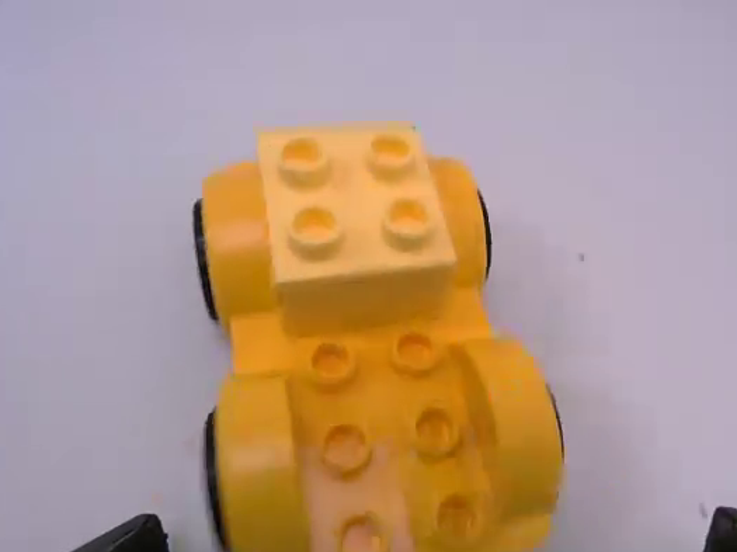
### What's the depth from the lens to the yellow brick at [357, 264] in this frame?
Roughly 0.095 metres from the viewpoint.

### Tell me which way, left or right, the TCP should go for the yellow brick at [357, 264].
Pretty sure it's left.

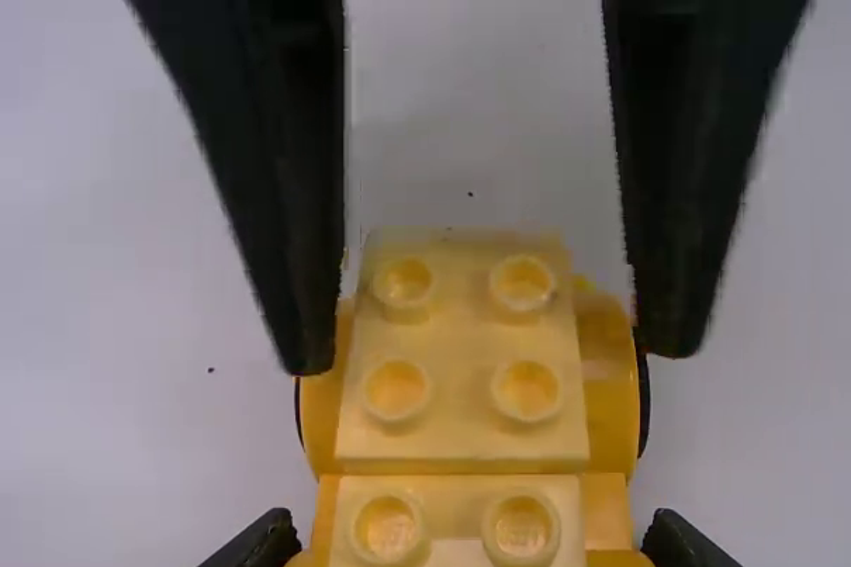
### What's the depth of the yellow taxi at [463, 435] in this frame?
Roughly 0.071 metres from the viewpoint.

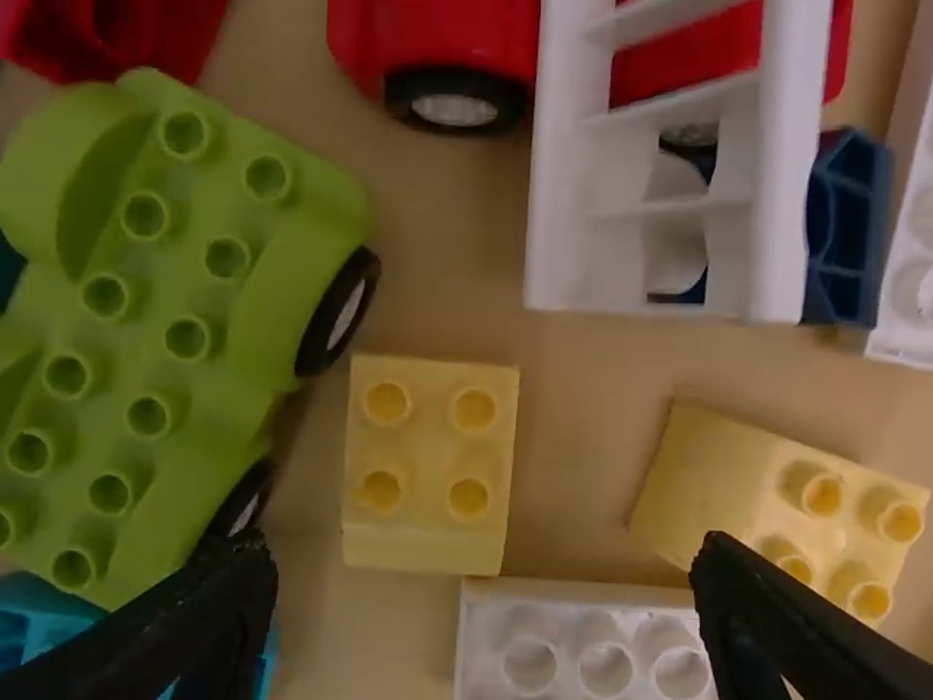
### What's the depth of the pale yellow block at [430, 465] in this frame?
Roughly 0.108 metres from the viewpoint.

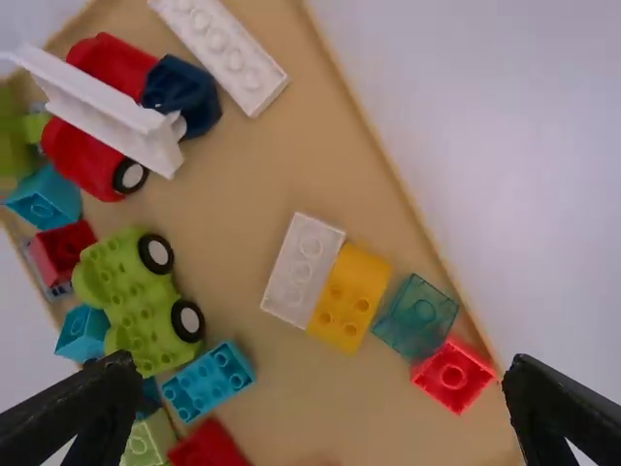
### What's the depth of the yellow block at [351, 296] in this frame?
Roughly 0.210 metres from the viewpoint.

